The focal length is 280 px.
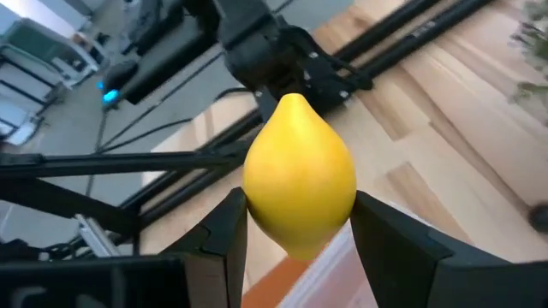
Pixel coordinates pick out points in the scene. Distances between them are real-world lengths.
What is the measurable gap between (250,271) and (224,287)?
0.30 meters

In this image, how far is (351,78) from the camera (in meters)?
0.38

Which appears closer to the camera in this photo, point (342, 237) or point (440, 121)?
point (342, 237)

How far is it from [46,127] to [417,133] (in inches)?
161.03

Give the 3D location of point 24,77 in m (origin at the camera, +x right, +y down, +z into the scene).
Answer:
(-3.073, -0.987, 3.447)

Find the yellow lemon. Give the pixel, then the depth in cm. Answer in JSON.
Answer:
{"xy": [299, 175], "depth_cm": 9.0}

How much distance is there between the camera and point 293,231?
9.6 centimetres

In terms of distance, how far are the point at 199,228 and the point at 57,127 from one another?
378.8 centimetres

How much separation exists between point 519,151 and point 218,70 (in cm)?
53.3

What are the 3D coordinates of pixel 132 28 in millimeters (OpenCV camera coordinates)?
(-380, -350, 756)

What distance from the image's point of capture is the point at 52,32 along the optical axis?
2.69 m

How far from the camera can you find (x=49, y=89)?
362.7 centimetres

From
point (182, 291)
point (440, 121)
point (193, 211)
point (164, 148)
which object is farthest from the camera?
point (164, 148)

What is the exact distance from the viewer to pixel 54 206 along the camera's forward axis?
0.38 m

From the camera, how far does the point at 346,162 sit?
0.321 feet

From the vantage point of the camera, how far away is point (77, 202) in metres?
0.40

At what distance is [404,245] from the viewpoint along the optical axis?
7.2 cm
